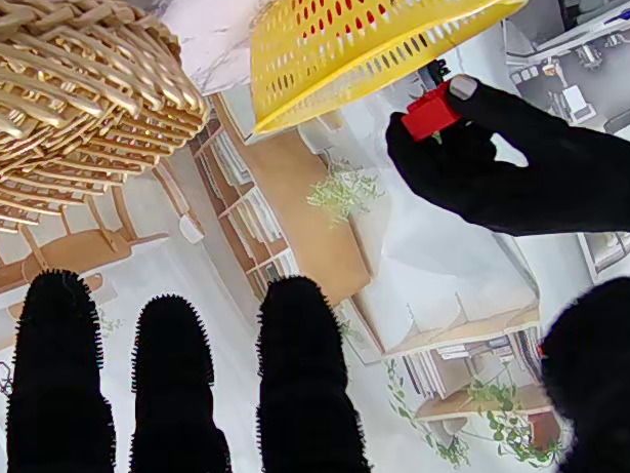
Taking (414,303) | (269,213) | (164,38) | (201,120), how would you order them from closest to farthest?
(164,38) < (201,120) < (269,213) < (414,303)

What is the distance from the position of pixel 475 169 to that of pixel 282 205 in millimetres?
694

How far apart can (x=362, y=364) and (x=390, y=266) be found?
20.6 cm

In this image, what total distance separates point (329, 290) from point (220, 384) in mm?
338

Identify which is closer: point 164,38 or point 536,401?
point 164,38

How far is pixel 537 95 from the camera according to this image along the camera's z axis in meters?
2.417

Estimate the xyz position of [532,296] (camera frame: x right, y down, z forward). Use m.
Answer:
(0.464, 0.136, 1.372)

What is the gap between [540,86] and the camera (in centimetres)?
244.8

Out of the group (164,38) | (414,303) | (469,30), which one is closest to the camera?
(164,38)

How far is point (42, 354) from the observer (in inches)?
3.92

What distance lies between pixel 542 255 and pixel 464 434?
1.147 meters

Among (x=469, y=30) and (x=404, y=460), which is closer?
(x=469, y=30)

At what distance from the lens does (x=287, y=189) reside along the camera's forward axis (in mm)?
1087

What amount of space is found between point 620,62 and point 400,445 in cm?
247.5

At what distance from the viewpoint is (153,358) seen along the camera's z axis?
0.391 ft

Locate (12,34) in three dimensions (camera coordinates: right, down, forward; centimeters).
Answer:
(-9.6, -6.5, 16.7)

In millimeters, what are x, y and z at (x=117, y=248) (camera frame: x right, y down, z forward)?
(-285, 17, 774)

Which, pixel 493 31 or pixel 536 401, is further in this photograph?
pixel 493 31

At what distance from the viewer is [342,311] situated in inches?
43.57

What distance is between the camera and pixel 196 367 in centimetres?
12.1

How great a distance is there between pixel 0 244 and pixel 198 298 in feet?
1.045

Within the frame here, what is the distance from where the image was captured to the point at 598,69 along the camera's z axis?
2.789m

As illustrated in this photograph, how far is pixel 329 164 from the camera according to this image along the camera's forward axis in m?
1.160
